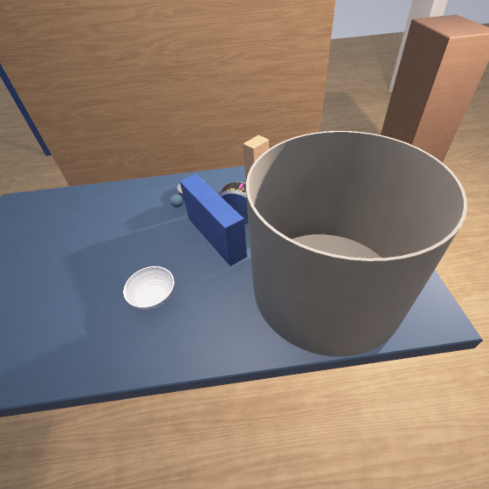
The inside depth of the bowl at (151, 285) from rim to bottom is 3 centimeters.
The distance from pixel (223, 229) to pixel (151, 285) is 17 centimeters.
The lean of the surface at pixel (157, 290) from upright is 89°.
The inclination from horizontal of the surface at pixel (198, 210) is 90°.
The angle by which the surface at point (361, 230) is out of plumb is 1°.
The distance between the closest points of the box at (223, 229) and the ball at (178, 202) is 4 centimeters.
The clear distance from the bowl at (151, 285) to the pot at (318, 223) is 13 centimeters.
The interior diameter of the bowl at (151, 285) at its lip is 8 centimeters.
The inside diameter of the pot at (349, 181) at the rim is 24 centimeters.
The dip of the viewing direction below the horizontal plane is 47°.
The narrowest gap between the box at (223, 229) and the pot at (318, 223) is 3 centimeters.
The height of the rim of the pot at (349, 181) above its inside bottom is 21 centimeters.
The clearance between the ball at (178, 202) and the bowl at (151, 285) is 18 centimeters.
